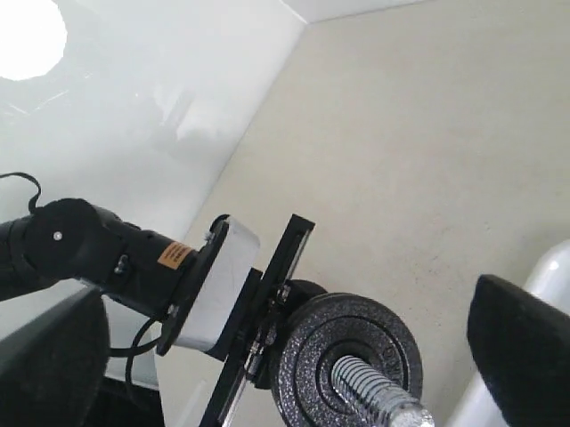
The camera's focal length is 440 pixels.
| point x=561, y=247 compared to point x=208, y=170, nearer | point x=561, y=247 |
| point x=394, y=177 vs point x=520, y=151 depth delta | 11 cm |
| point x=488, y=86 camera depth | 44 cm |
